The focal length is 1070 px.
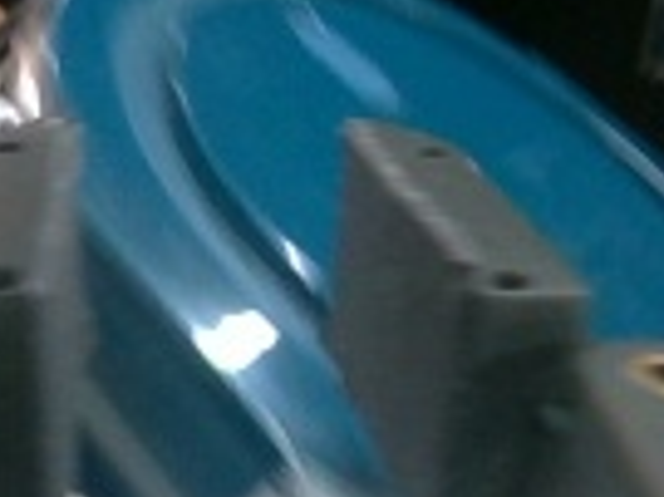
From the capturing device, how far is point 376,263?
0.102 m

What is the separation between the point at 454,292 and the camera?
87mm

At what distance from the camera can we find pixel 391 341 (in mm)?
98

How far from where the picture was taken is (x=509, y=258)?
9.0 cm

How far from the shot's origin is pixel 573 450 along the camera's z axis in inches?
3.20

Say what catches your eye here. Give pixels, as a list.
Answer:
- lid (568,194)

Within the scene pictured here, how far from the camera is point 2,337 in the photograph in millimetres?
78

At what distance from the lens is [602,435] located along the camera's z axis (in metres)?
0.076
